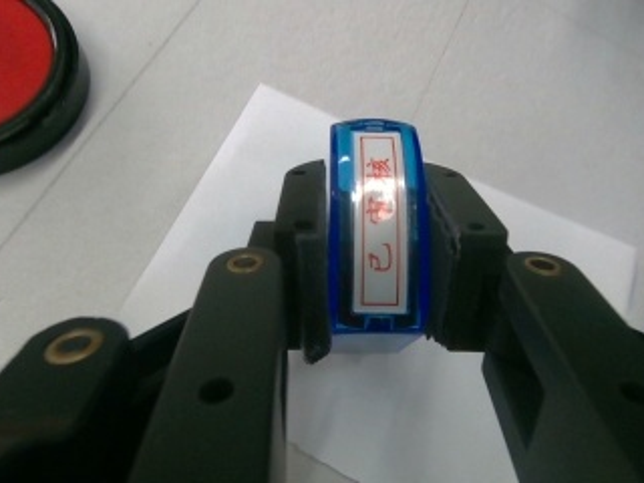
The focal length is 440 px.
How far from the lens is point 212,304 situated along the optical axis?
0.066 meters

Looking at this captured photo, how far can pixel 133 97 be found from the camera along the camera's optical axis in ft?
0.486

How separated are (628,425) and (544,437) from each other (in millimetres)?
16

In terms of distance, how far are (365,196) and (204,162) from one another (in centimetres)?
7.4

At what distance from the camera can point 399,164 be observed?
0.306 feet

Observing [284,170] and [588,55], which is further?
[588,55]

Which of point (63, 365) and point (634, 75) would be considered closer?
point (63, 365)

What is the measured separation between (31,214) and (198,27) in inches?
3.39

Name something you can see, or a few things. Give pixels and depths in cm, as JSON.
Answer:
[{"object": "stamp", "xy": [377, 232], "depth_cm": 9.0}]

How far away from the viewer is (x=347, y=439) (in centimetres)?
12.4

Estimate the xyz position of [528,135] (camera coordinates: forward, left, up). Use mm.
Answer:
(168, -81, 42)

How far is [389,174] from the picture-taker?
0.092 m

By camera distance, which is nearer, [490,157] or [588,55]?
[490,157]

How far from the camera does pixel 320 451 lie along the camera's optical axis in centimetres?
12.2

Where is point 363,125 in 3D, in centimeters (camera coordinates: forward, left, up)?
(9.8, -0.9, 2.6)

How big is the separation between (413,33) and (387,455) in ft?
0.511

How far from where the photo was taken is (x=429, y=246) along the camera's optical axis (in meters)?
0.093

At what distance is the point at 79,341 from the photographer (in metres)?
0.061
